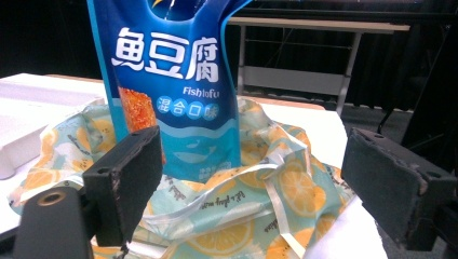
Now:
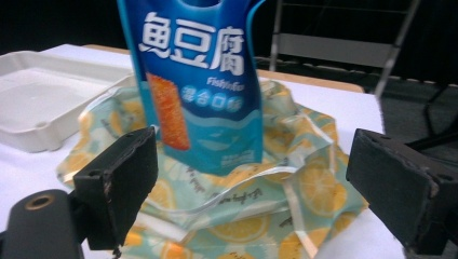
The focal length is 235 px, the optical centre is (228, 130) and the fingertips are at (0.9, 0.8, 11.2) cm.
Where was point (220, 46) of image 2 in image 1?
[195, 56]
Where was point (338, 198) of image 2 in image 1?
[318, 198]
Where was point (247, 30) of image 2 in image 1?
[221, 39]
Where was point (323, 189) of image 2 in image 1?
[303, 190]
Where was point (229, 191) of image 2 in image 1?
[212, 191]
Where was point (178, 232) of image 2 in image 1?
[157, 247]
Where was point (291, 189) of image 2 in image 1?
[273, 189]
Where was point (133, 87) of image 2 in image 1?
[103, 105]
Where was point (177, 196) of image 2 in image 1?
[156, 207]
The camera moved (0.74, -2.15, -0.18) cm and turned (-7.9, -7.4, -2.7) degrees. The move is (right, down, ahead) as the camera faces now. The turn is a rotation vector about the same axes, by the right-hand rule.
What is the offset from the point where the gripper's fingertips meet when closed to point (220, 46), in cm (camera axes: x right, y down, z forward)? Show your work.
Match in image 1: (195, 56)
Lens distortion: small
Corrected for the turn = (195, 56) rotated by (7.9, 7.4, 2.7) degrees = (229, 19)
Shift in y = 19 - 46 = -27 px
Pixels from centre = 19 - 130 = -111 px
Depth = (focal length * move down - pixels from centre * move ahead) / shift = (235 * (-2.15) - (-111) * (-0.18)) / (-27) = (-505.25 - 19.98) / (-27) = -525.23 / (-27) = 19.5 cm
Right of the camera = (x - centre x) * depth / focal length = (220 - 228) * 19.5 / 235 = -0.7 cm
Down from the camera = (y - centre y) * depth / focal length = (46 - 130) * 19.5 / 235 = -7.0 cm
Offset = (right, down, depth) - fingertips = (-0.7, -7.0, 19.5) - (0.9, 0.8, 11.2) = (-1.6, -7.8, 8.3) cm
If I closed now, would that point be between the fingertips? no
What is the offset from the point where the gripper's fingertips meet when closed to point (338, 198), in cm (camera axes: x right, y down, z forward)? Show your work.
Match in image 1: (318, 198)
Lens distortion: small
Corrected for the turn = (318, 198) rotated by (7.9, 7.4, 2.7) degrees = (349, 172)
Shift in y = 172 - 198 = -26 px
Pixels from centre = 172 - 130 = 42 px
Depth = (focal length * move down - pixels from centre * move ahead) / shift = (235 * (-2.15) - 42 * (-0.18)) / (-26) = (-505.25 - (-7.56)) / (-26) = -497.69 / (-26) = 19.1 cm
Right of the camera ≈ 9.1 cm
Down from the camera ≈ 5.6 cm
Offset = (right, down, depth) - fingertips = (9.1, 5.6, 19.1) - (0.9, 0.8, 11.2) = (8.2, 4.8, 7.9) cm
If I closed now, would that point be between the fingertips? no
